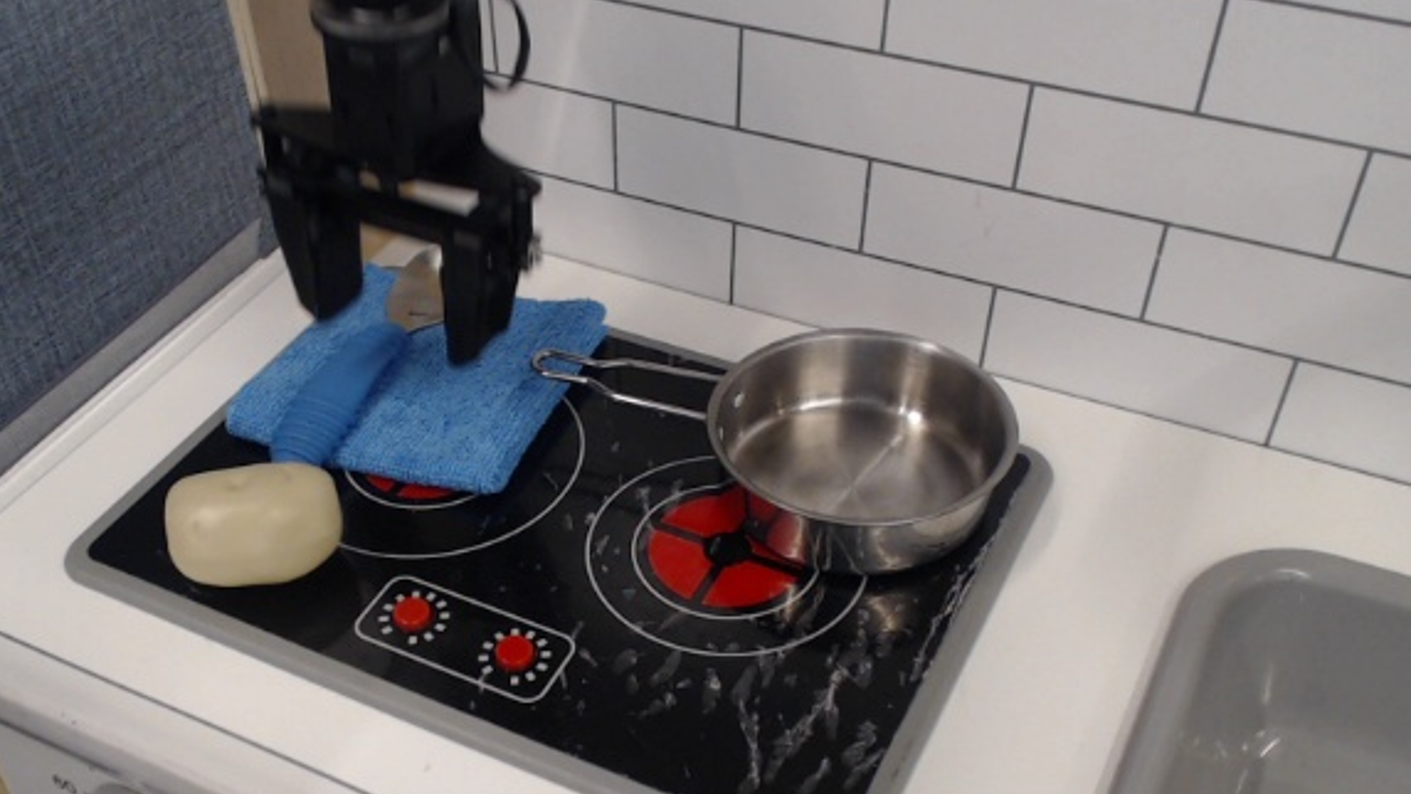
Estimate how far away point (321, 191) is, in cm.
48.4
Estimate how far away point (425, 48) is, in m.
0.44
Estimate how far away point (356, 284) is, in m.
0.53
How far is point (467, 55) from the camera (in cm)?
46.2
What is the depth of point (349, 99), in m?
0.45
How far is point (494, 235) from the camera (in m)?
0.46
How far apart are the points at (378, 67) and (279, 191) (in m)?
0.06
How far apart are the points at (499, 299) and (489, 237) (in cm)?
3.9
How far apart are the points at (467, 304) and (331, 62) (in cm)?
8.1
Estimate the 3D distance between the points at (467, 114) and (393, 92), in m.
0.04
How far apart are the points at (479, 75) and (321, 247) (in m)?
0.08
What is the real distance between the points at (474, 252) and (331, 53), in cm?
7.0
